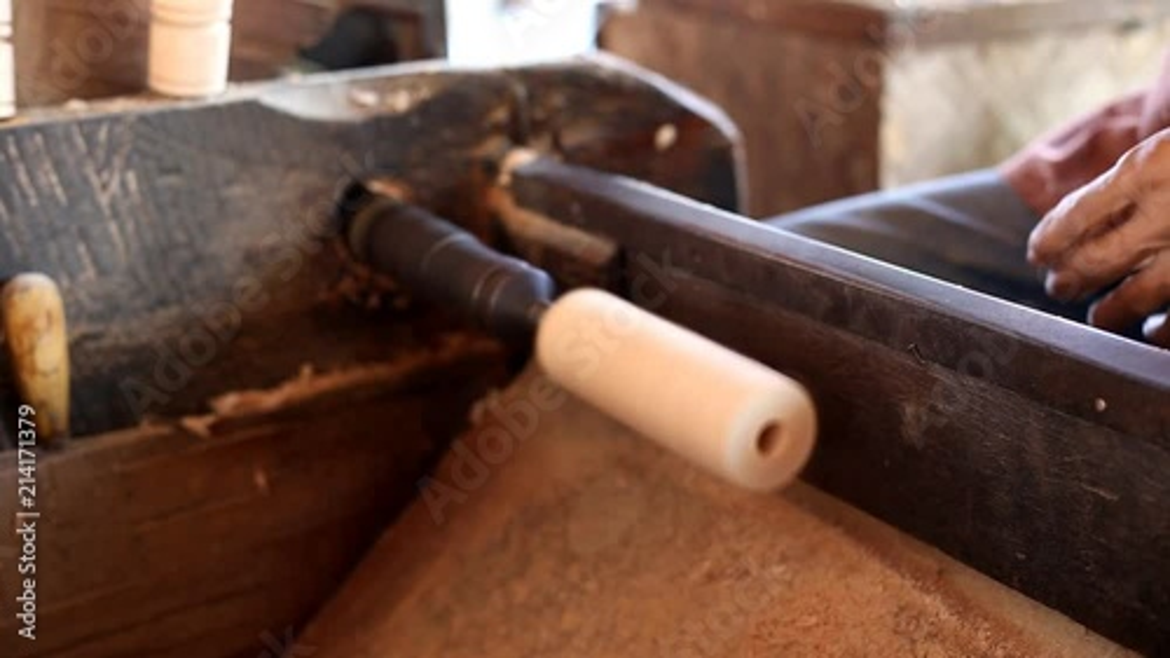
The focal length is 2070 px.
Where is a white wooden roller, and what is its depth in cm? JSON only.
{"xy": [679, 389], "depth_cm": 85.9}
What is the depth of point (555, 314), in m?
0.93
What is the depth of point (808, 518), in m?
0.90
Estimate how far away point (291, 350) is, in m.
1.02
